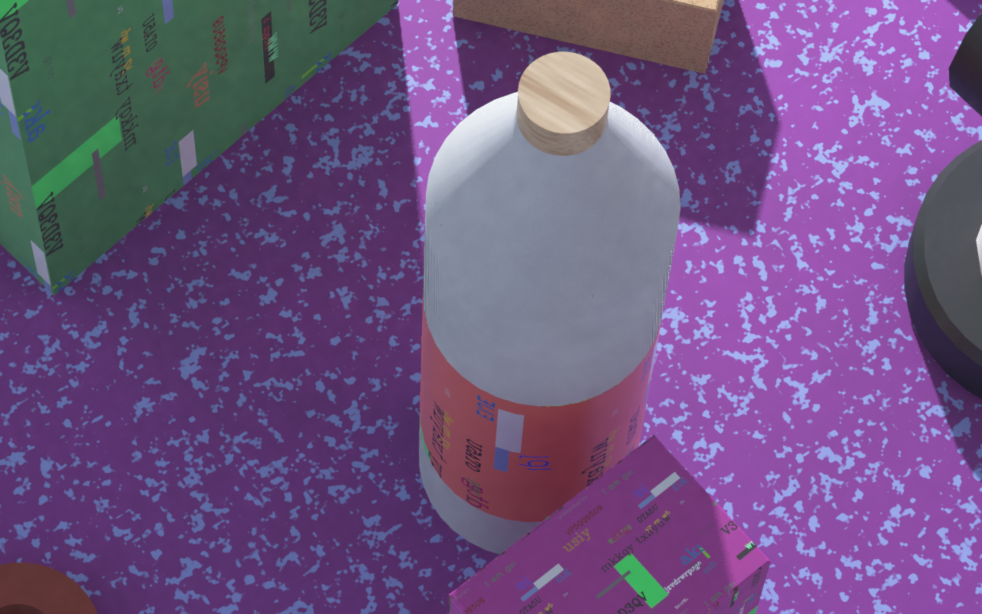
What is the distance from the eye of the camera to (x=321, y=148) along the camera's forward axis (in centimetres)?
144.7

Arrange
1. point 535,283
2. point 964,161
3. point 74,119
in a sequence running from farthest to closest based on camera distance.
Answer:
point 964,161 → point 74,119 → point 535,283

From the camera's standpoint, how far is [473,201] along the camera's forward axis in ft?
3.777

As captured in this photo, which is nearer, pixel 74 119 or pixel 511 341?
pixel 511 341

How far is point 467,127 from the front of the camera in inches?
46.26

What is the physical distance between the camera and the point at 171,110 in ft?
4.504

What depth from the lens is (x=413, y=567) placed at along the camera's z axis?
53.90 inches

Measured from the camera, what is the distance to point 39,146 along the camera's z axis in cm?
130.3

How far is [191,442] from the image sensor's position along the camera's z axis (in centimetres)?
138.9

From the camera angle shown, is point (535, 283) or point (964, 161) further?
point (964, 161)

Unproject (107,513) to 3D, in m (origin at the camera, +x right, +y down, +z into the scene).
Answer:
(-0.154, 0.083, 1.375)

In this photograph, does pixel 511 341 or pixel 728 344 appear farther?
pixel 728 344

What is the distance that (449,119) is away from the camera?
1455mm

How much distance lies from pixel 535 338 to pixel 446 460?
0.154 metres

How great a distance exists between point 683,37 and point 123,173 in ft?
0.807

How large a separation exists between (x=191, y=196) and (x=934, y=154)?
0.316 m

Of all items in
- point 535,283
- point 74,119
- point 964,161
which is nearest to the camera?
point 535,283

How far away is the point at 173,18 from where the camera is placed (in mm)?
1315

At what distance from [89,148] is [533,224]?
265 millimetres

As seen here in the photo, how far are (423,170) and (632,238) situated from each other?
0.989 ft

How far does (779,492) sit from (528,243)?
0.282 m

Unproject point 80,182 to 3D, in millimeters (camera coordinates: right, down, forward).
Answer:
(-163, -49, 1354)

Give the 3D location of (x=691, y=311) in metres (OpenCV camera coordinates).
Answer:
(0.083, 0.002, 1.420)
